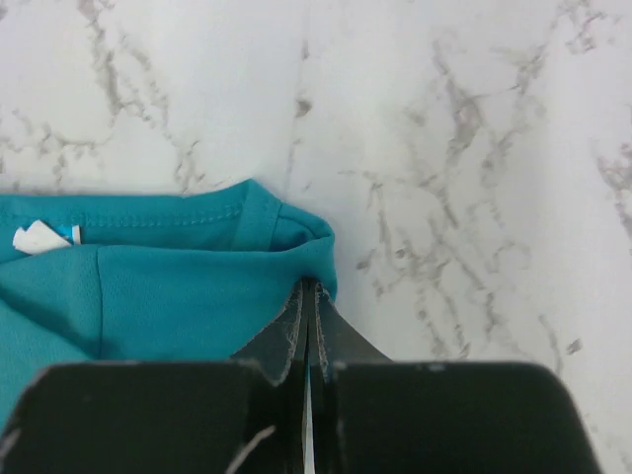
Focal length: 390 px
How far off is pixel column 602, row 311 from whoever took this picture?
15.8 cm.
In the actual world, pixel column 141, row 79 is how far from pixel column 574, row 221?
19.1 cm.
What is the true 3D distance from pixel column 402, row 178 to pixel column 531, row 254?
6.2 cm.
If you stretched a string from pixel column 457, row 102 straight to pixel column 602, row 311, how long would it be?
10.6 cm.
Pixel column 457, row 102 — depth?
16.4 cm.
